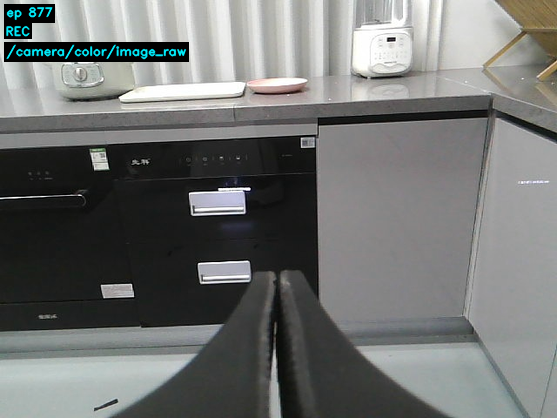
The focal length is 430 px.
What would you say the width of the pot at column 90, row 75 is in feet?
Just about 0.5 ft.
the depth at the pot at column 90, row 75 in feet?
Roughly 4.3 ft from the viewpoint.
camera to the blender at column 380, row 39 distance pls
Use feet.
Depth: 4.9 ft.
